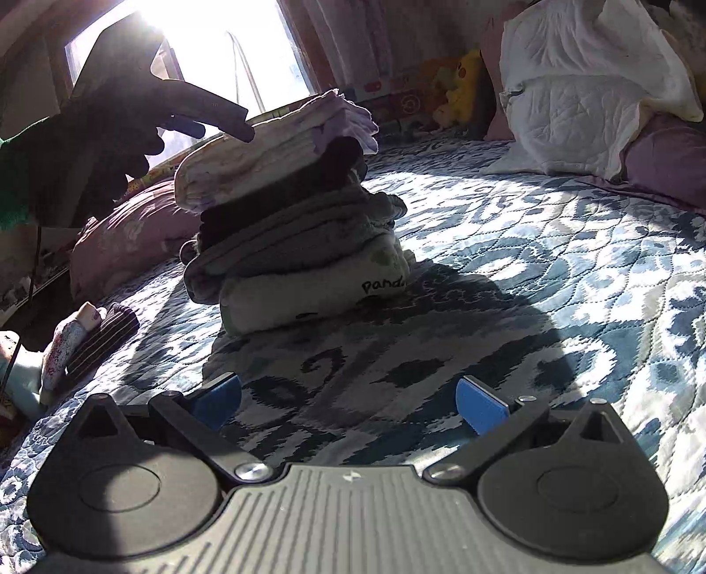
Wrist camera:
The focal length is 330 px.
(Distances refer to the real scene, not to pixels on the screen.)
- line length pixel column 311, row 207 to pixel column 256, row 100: 141.9 cm.
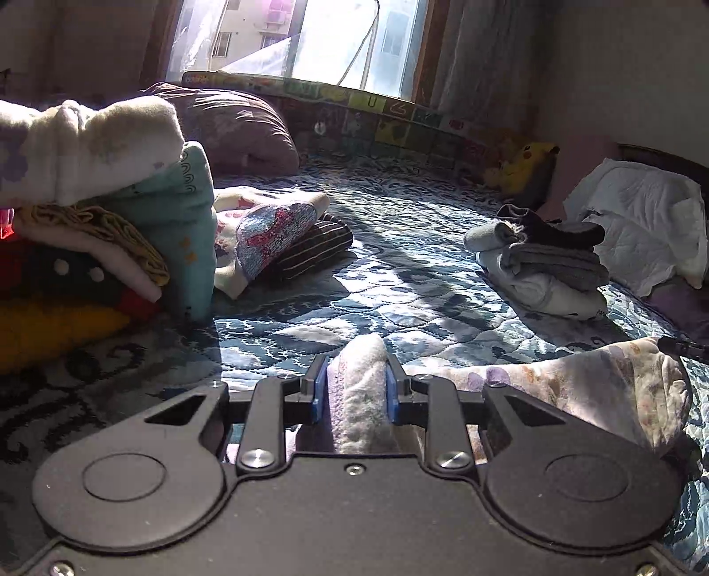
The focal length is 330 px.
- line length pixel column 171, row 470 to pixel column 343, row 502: 3.4 cm.
